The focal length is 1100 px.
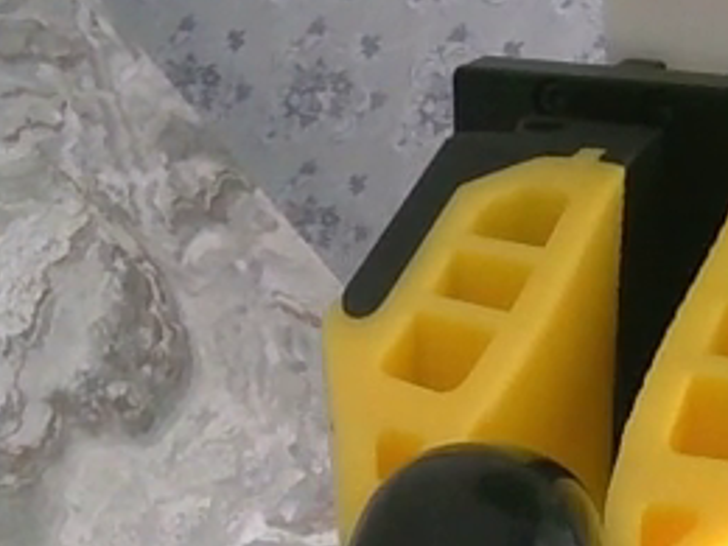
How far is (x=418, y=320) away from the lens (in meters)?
0.12

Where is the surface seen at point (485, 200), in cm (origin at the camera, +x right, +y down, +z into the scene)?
(1.5, -0.9, 13.6)

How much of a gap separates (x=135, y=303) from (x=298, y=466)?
0.348 feet

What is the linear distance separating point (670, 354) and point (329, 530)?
41.4 cm

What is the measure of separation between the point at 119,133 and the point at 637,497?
50.6 cm

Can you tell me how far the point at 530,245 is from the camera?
12.8 cm

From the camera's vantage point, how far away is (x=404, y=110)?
68.9 cm

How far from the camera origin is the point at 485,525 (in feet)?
0.25

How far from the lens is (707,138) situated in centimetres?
14.9

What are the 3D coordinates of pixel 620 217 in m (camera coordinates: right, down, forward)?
(0.032, -0.007, 0.137)

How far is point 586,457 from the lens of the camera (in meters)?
0.14

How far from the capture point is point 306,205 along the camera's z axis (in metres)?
0.73

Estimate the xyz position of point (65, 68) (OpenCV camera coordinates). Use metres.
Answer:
(-0.149, -0.102, 0.573)

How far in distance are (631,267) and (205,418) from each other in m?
0.36

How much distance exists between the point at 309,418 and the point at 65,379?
14.2cm

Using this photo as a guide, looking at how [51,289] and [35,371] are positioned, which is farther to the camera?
[51,289]

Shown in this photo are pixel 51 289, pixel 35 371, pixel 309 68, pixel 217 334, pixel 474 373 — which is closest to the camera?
pixel 474 373

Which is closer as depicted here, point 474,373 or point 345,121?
point 474,373

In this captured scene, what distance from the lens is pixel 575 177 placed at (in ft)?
0.45

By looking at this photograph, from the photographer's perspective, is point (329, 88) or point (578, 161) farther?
point (329, 88)

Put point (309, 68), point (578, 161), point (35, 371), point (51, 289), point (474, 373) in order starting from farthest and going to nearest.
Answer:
point (309, 68) → point (51, 289) → point (35, 371) → point (578, 161) → point (474, 373)

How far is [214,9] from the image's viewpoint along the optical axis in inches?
27.78

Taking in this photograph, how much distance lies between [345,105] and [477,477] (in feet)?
2.07
